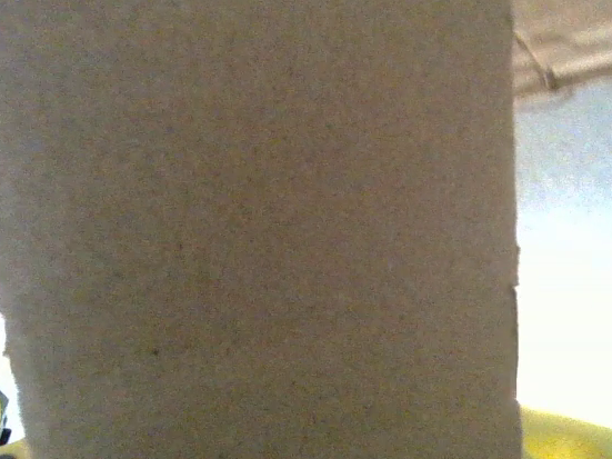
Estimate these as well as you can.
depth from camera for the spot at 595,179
around 13.0 cm

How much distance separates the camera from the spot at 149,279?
around 5.3 cm

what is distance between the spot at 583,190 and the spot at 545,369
around 12.3 cm

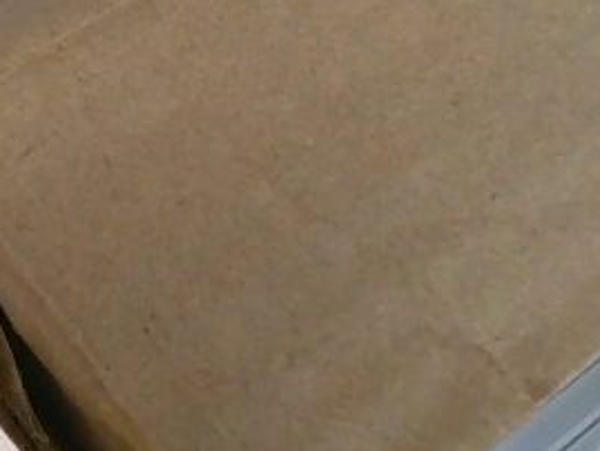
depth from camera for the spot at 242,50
around 9.5 cm

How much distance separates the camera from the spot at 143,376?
around 7.7 cm

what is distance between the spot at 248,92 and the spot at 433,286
around 2.7 cm

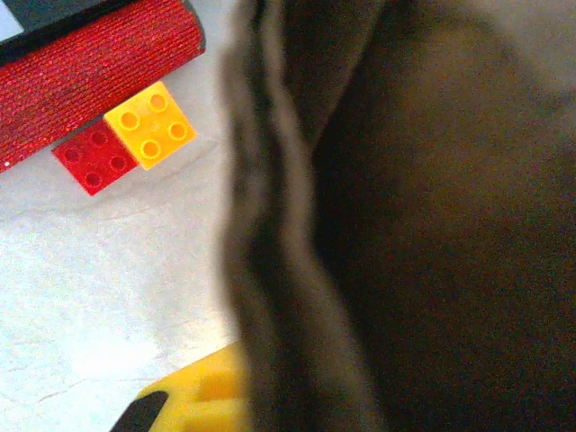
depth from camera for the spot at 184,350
around 26.8 cm

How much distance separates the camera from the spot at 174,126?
around 17.6 cm

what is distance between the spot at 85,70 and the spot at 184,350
around 20.0 cm

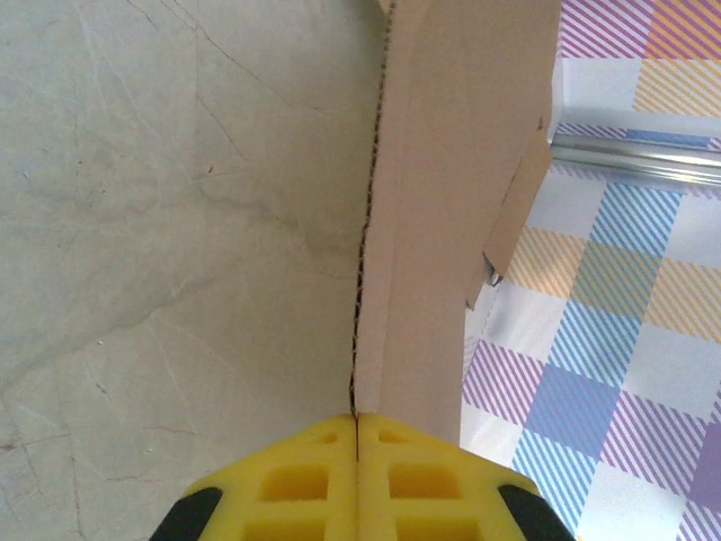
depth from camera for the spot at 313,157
around 17.0 cm

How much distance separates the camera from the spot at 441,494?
around 7.2 cm

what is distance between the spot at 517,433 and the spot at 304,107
around 53.1 cm

